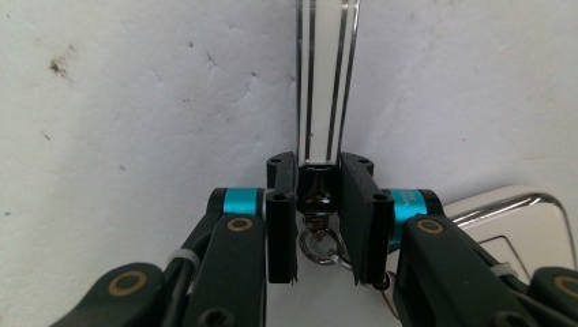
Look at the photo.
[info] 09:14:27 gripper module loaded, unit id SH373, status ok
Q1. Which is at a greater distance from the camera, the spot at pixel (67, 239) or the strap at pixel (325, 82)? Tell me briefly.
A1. The farther one is the spot at pixel (67, 239).

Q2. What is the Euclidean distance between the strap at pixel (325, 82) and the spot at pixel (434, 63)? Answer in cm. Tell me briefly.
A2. Somewhere around 4.8 centimeters.

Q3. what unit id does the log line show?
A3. SH373

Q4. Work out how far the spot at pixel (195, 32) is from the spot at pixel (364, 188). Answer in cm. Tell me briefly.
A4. About 8.0 centimeters, straight-line.

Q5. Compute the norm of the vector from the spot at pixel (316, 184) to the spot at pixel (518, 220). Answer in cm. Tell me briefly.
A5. I'd say 8.0 centimeters.

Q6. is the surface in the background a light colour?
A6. yes, it is

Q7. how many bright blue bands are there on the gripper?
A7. two

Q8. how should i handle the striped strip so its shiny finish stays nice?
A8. hold it gently by the end and avoid scraping it against anything rough.

